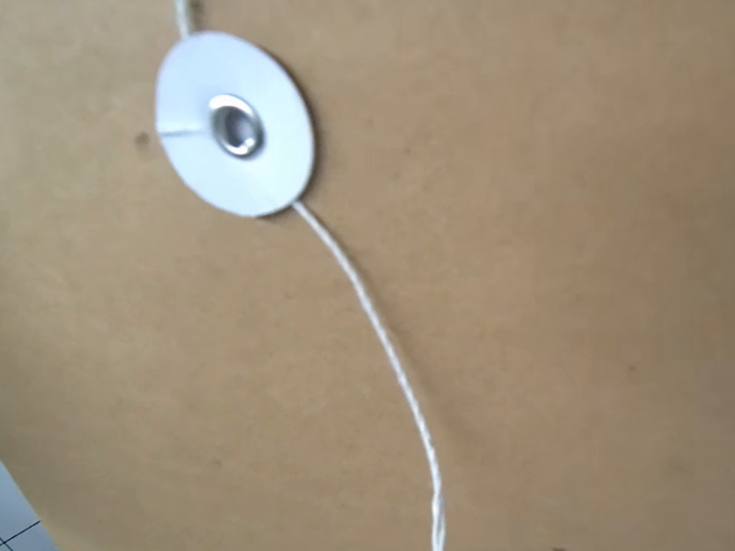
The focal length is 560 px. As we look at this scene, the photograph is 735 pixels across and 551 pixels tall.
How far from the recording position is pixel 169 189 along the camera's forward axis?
0.103m

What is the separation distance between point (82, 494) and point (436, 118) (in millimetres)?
159

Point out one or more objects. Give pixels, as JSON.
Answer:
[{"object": "white string", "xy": [398, 372]}]

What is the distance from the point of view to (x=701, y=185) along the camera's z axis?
2.72 inches

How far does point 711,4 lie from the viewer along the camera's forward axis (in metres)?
0.061

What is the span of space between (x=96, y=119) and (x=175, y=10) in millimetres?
26

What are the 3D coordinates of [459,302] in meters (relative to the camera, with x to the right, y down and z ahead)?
(0.016, 0.005, 0.093)

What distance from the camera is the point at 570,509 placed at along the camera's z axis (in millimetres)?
104

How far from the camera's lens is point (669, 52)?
65 millimetres

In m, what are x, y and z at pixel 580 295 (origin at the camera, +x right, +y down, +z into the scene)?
(0.033, 0.003, 0.083)

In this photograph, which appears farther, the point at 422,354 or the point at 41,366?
the point at 41,366

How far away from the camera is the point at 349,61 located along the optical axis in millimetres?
82

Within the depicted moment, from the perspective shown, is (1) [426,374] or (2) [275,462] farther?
(2) [275,462]

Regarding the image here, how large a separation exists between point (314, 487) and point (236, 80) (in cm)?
8.6

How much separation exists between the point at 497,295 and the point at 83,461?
134 mm

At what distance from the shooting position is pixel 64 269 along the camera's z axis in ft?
0.408

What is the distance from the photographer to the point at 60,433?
0.526 feet

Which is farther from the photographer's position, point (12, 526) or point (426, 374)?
point (12, 526)
